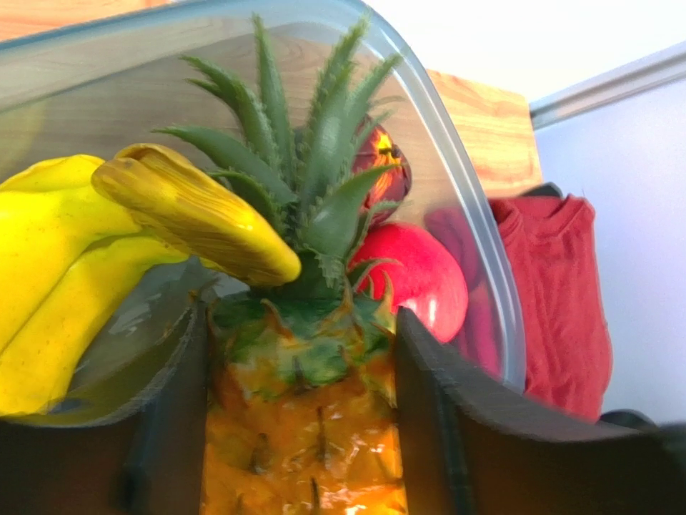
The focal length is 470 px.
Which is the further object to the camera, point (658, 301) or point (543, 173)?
point (543, 173)

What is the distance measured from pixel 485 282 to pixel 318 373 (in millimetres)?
252

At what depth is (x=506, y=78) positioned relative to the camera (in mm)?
480

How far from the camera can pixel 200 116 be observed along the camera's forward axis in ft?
0.760

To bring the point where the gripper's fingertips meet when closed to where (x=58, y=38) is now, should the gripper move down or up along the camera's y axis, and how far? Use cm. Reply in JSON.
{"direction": "up", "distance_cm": 11.4}

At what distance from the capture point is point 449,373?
0.310 ft

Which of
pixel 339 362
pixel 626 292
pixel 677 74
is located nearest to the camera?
pixel 339 362

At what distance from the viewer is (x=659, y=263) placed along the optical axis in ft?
1.739

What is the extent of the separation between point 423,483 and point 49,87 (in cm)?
20.1

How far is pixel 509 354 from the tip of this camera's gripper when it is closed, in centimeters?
23.7

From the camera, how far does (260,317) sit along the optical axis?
12.5 cm

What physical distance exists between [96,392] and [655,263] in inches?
23.49

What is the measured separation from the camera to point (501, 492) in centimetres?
6.2

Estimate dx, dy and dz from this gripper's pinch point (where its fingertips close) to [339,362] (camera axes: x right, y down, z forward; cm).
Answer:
(1.0, 0.6, -3.1)

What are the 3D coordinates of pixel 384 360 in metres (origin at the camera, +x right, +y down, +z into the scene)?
(0.011, 0.028, 0.126)

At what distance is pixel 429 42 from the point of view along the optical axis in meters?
0.364

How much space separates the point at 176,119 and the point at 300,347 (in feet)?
0.513

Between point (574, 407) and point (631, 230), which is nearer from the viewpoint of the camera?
point (574, 407)

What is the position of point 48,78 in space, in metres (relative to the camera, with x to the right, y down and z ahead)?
(-0.122, -0.075, 0.184)

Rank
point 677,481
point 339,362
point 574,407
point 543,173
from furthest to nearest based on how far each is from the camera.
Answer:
point 543,173, point 574,407, point 339,362, point 677,481

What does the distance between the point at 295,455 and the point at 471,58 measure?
39.3 centimetres

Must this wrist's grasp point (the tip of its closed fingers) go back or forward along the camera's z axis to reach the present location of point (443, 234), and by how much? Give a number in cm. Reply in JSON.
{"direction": "forward", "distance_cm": 21.3}

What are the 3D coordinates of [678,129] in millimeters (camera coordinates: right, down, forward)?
(353, -135, 512)

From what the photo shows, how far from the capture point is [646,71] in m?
0.508

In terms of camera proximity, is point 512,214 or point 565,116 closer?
point 512,214

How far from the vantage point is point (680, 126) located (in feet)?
1.676

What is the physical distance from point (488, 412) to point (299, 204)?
0.078 metres
